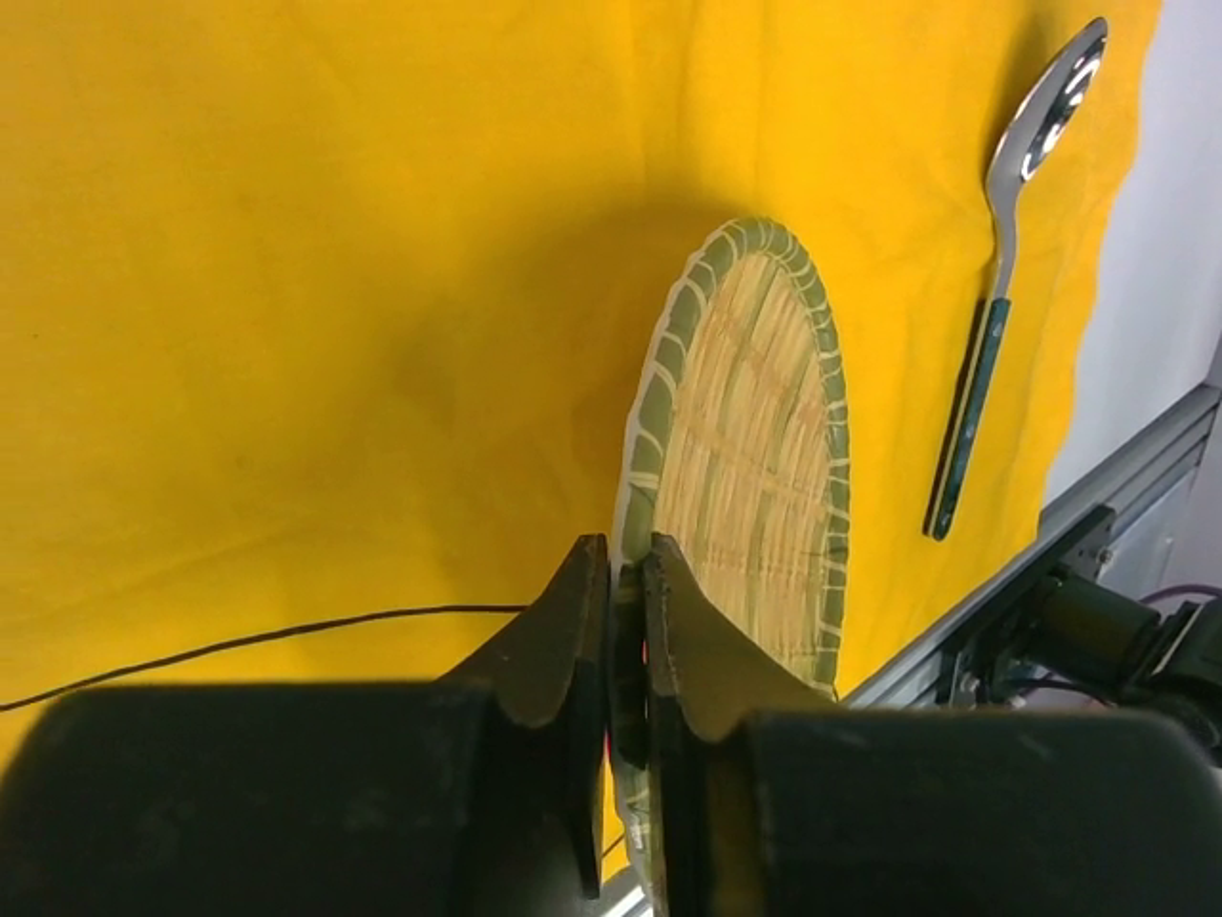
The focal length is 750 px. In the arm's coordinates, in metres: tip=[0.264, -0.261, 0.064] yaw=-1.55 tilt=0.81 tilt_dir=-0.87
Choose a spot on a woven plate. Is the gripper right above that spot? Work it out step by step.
Woven plate: at (736, 444)
Spot straight below the gripper: (503, 479)
Error right in the picture ≈ 0.065 m
Error up in the picture ≈ -0.003 m
Picture right, in the arm's axes = (cos(yaw), sin(yaw)) = (cos(-1.55), sin(-1.55)) = (0.021, -1.000)
Picture up, in the arm's axes = (-sin(yaw), cos(yaw)) = (1.000, 0.021)
Move = error right × picture right + error up × picture up = 0.065 × (0.021, -1.000) + (-0.003) × (1.000, 0.021) = (-0.002, -0.065) m
New position = tip + move = (0.264, -0.261) + (-0.002, -0.065) = (0.262, -0.326) m
Distance to move = √((-0.002)² + (-0.065)²) = 0.065 m
Lined up (within 0.02 m)? 0.065 ≥ 0.02, so no
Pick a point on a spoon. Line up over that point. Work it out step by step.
Spoon: at (1037, 125)
Spot straight below the gripper: (503, 479)
Error right in the picture ≈ 0.210 m
Error up in the picture ≈ 0.082 m
Picture right, in the arm's axes = (cos(yaw), sin(yaw)) = (cos(-1.55), sin(-1.55)) = (0.021, -1.000)
Picture up, in the arm's axes = (-sin(yaw), cos(yaw)) = (1.000, 0.021)
Move = error right × picture right + error up × picture up = 0.210 × (0.021, -1.000) + 0.082 × (1.000, 0.021) = (0.086, -0.208) m
New position = tip + move = (0.264, -0.261) + (0.086, -0.208) = (0.350, -0.469) m
Distance to move = √(0.086² + (-0.208)²) = 0.225 m
Lined up to begin with (within 0.02 m)? 0.225 ≥ 0.02, so no
